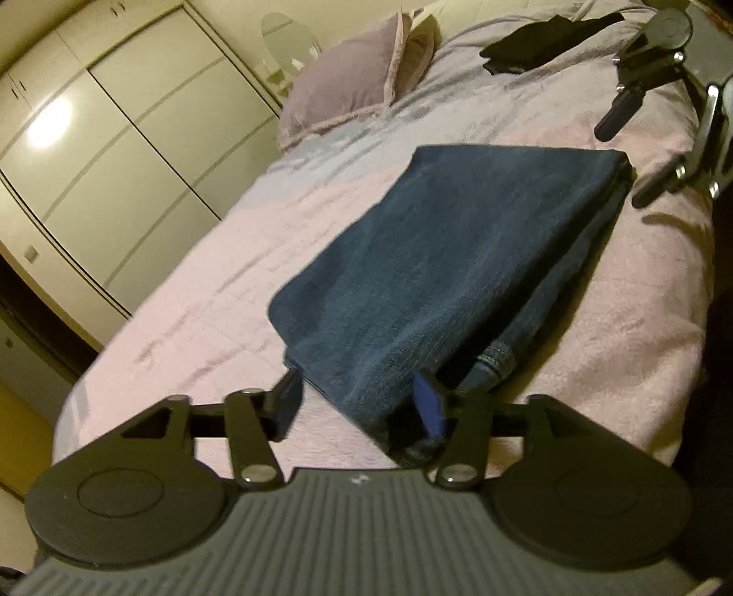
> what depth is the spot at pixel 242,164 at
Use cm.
196.7 cm
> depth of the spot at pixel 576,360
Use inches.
5.7 in
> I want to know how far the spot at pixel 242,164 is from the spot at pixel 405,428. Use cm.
220.5 cm
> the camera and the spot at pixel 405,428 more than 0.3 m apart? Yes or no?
No
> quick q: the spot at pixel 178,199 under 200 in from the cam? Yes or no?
Yes
